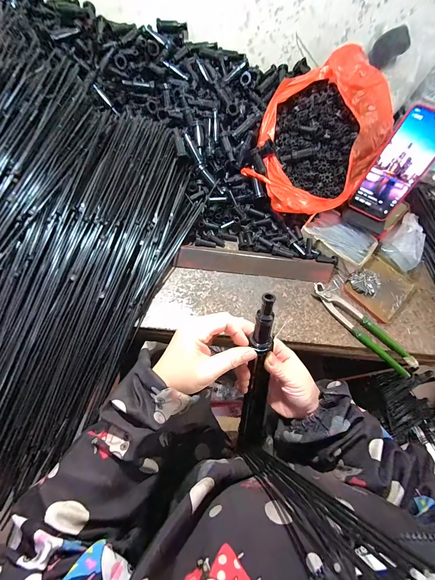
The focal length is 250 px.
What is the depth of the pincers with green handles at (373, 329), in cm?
41.7
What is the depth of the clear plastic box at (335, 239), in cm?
47.2
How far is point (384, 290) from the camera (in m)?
0.448
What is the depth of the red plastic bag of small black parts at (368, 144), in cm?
44.1
